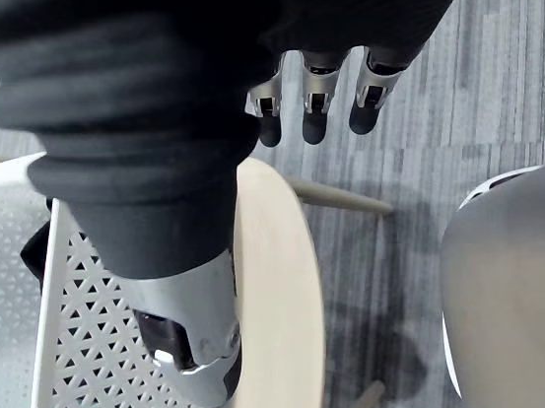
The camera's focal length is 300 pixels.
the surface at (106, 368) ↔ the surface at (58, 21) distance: 22.2 cm
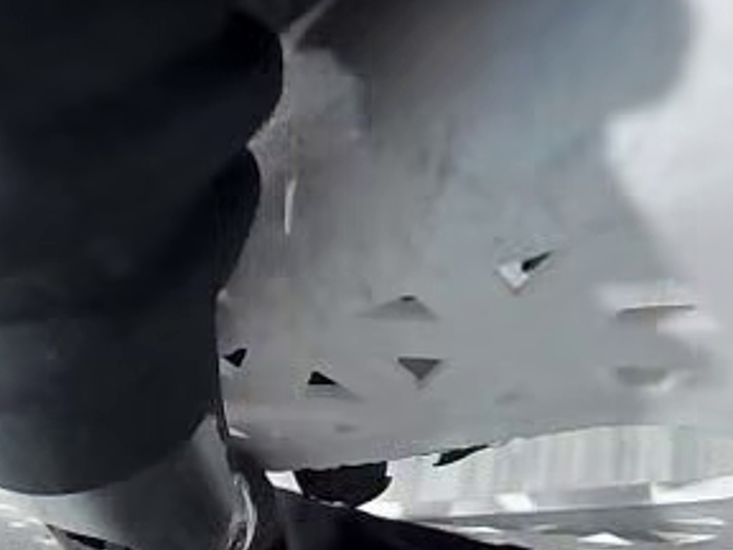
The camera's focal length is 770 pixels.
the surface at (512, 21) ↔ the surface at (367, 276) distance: 2.6 cm
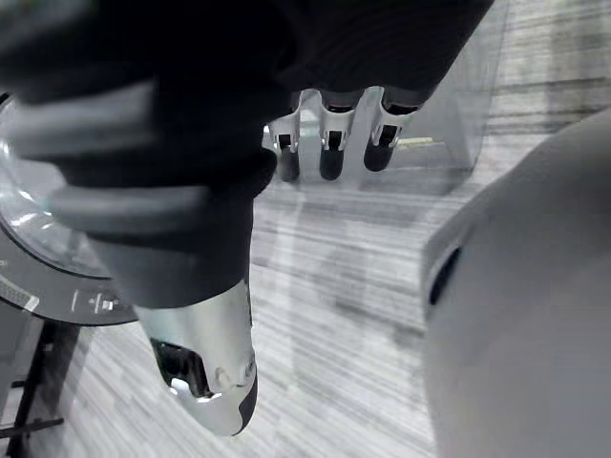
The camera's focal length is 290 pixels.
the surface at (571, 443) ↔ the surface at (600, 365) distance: 3.4 cm
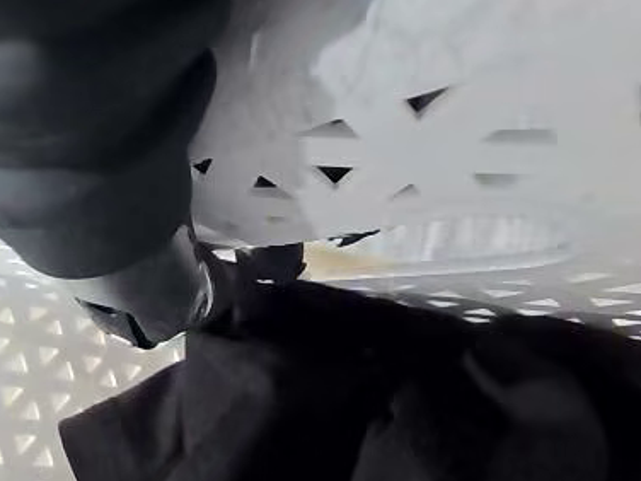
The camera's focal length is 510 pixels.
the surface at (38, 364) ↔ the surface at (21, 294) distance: 2.7 cm
